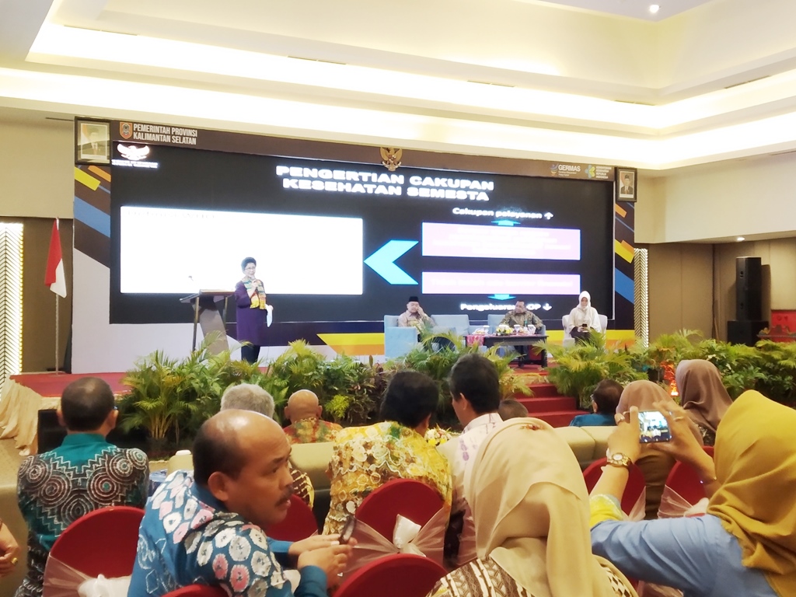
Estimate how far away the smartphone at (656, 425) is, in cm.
137.0
